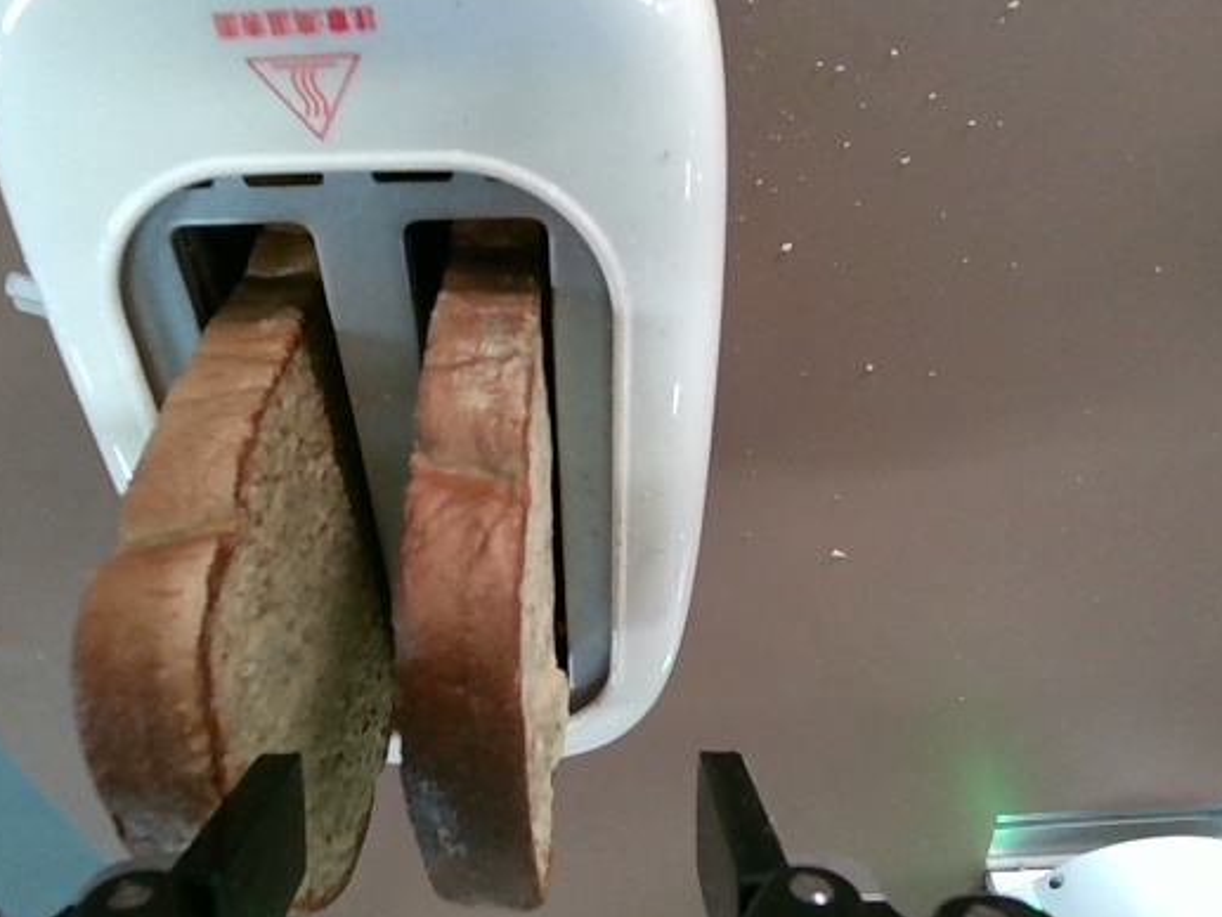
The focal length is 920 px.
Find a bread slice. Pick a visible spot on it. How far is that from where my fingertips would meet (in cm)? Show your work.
Where the fingertips would meet: at (501, 788), depth ≈ 16.4 cm
Bread slice: at (483, 577), depth ≈ 12.7 cm
Forward = object depth - fingertip depth = 12.7 - 16.4 = -3.7 cm
Right of the fingertips ≈ 0.0 cm
Down from the fingertips ≈ -4.3 cm
Distance = √(forward² + right² + down²) = √((-3.7)² + 0.0² + (-4.3)²) = 5.7 cm
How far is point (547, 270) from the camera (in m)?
0.17
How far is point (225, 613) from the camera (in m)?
0.14
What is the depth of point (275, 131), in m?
0.14
